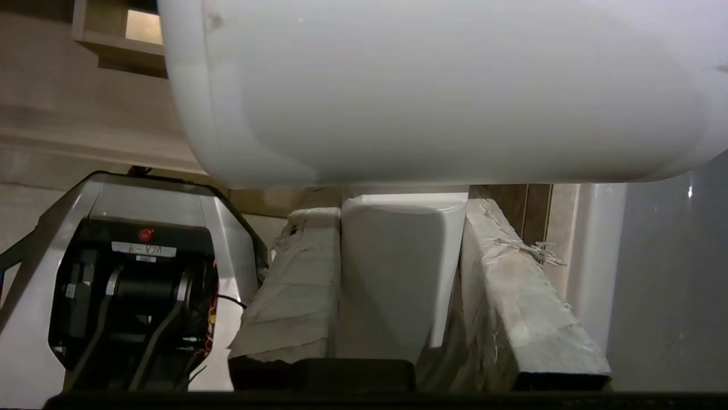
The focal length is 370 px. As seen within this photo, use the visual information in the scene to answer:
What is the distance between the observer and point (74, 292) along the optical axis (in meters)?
0.719

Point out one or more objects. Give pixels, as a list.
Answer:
- barrel (444, 85)

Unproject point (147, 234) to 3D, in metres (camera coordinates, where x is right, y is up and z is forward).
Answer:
(-0.433, -0.058, 0.712)

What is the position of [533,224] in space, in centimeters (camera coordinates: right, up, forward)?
(25.5, -2.9, 55.6)

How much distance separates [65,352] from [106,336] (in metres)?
0.071

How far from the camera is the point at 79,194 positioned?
0.686 metres

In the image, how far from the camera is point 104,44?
592 mm

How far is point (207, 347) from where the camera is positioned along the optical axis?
780 mm

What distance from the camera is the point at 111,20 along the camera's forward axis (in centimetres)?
62.4

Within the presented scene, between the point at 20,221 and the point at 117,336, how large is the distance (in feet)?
1.230

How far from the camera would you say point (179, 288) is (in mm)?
773

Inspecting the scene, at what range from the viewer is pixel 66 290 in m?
0.713

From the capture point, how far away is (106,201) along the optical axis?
694mm

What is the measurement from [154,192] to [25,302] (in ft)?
1.026

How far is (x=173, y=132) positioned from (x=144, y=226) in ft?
0.631
